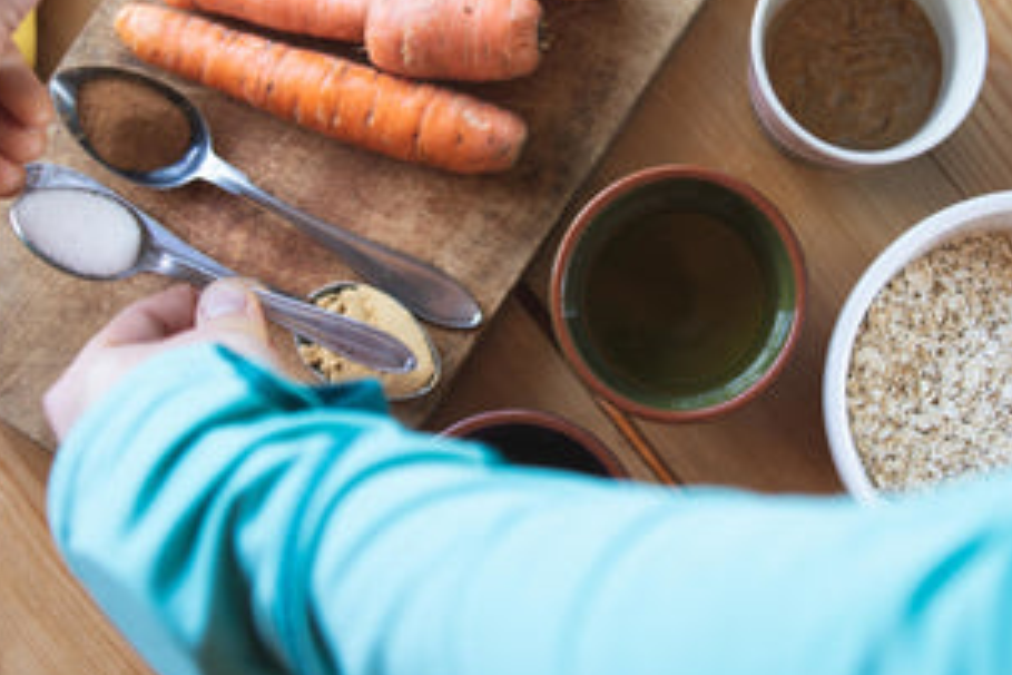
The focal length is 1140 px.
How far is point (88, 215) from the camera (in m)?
0.428
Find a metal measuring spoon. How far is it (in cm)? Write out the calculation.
Location: (228, 178)
Opposite edges: (51, 78), (479, 322)
Apparent size = sqrt((479 - 51)^2 + (322 - 78)^2) = 493 px
Actual size ≈ 18.9 cm
Depth = focal length * actual size / apparent size = 1140 * 18.9 / 493 = 43.7 cm
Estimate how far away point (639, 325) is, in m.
0.437
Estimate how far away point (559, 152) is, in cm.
45.8
